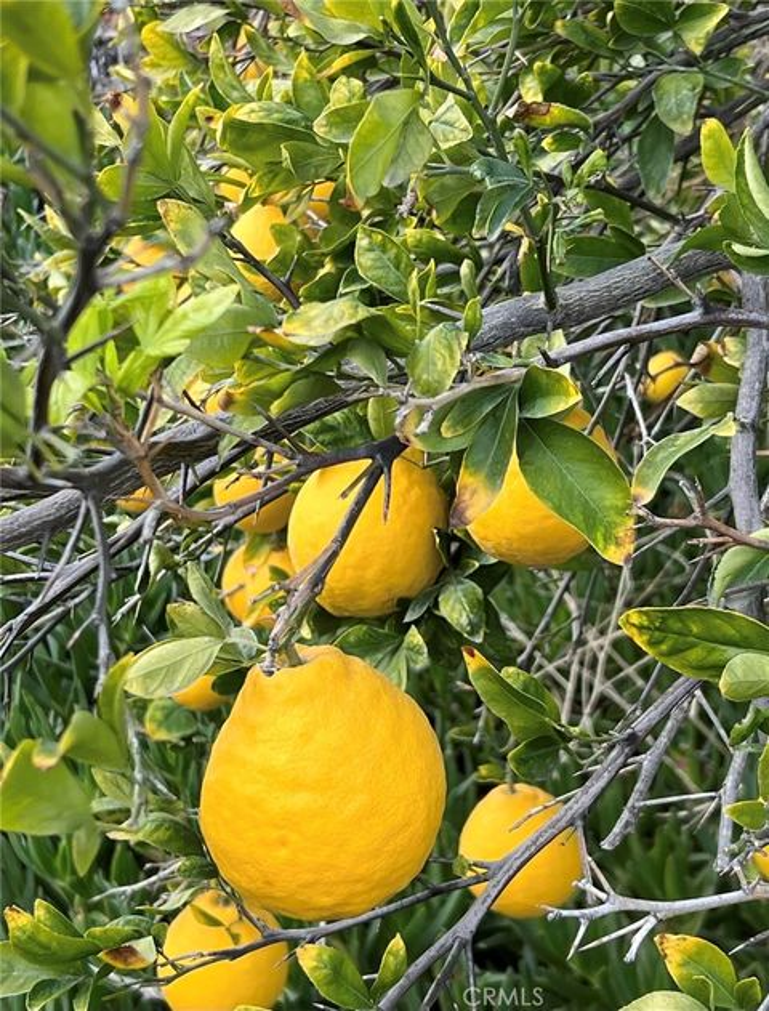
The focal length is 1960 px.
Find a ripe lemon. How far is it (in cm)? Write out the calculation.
Position in the image: (322, 787)
Edge pixels: (300, 918), (345, 656)
Size in pixels = sqrt((345 - 300)**2 + (918 - 656)**2) = 266 px
True size ~ 10.2 cm
Distance from the camera = focal length * true size / size in pixels = 1960 * 10.2 / 266 = 75.2 cm
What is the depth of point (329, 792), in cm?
74.1
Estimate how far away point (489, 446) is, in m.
0.75
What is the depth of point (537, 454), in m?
0.75
